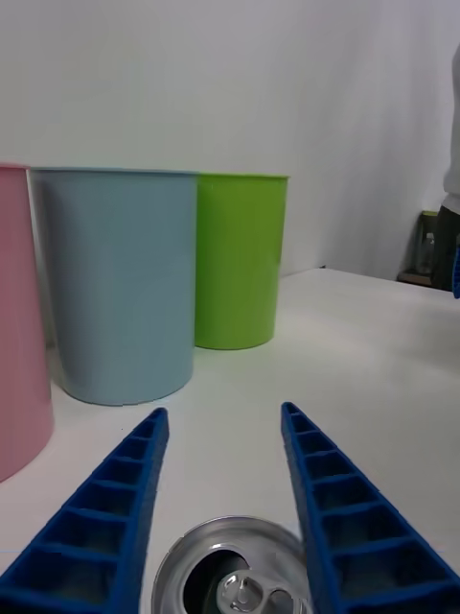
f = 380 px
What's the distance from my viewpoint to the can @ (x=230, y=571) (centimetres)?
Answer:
11.7
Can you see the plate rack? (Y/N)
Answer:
N
